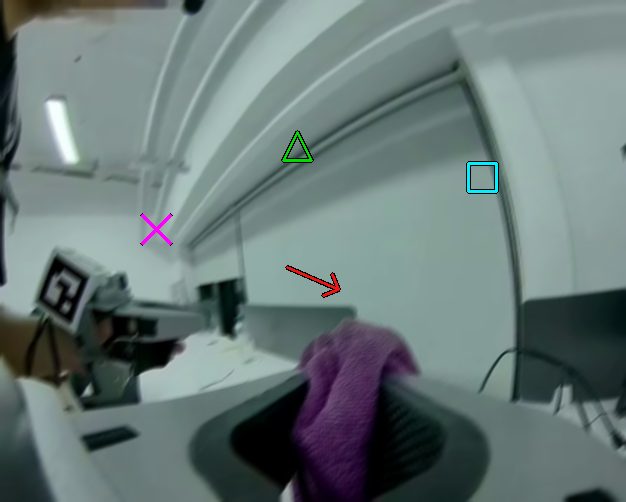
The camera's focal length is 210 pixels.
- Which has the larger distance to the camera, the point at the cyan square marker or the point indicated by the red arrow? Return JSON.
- {"result": "point indicated by the red arrow"}
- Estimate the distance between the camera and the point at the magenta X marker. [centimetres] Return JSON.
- {"result_cm": 262.4}
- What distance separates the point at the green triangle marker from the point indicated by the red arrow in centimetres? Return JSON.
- {"result_cm": 76.2}
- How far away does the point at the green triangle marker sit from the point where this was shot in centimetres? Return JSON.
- {"result_cm": 106.0}
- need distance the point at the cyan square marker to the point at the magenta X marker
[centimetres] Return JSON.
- {"result_cm": 340.4}
